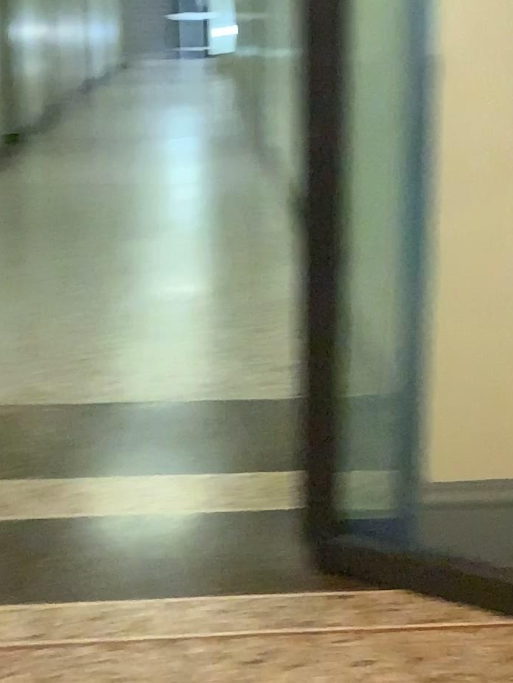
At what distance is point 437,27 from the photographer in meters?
2.80

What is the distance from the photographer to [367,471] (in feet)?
10.2

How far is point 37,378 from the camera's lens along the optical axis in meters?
4.69

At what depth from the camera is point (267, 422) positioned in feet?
13.7

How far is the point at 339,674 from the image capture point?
264cm

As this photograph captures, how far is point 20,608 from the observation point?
9.63 ft

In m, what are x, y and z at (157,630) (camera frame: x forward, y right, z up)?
(2.83, -0.24, -0.69)

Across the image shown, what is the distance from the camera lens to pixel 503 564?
314 centimetres

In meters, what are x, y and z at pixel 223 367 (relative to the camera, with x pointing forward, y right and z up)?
(4.73, -0.13, -0.10)

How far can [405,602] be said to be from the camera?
9.67 ft

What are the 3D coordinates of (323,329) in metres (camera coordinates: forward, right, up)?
(2.94, 0.17, 0.03)

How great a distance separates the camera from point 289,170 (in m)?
2.90
